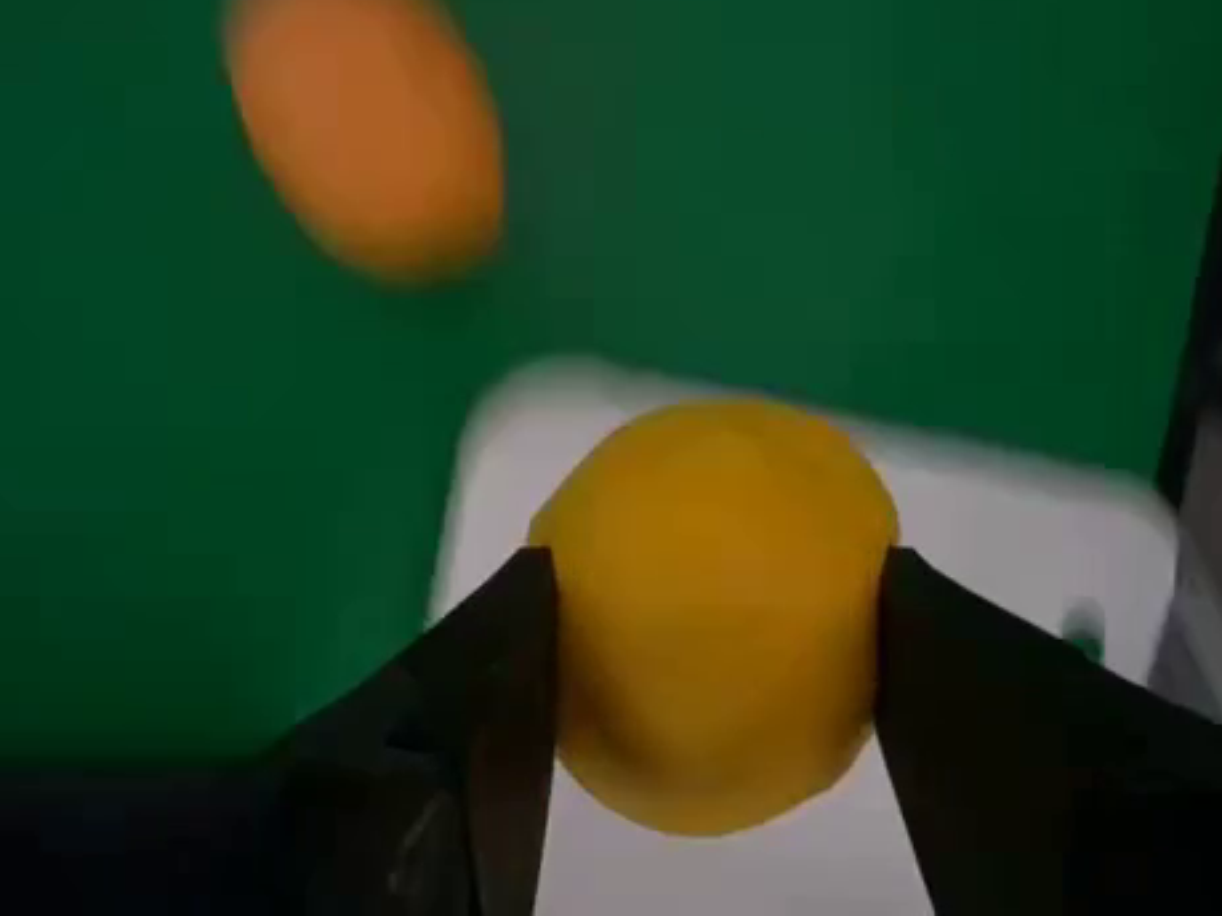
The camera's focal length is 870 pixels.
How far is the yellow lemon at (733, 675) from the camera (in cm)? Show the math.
Real size ≈ 5.2 cm
Endpoints: (695, 402), (755, 824)
Apparent size = √((755 − 695)² + (824 − 402)²) = 426 px
Distance from the camera = focal length × real size ÷ apparent size = 870 × 5.2 ÷ 426 = 10.6 cm
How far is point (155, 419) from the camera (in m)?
0.254
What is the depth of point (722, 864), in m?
0.239
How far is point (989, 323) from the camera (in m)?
0.314
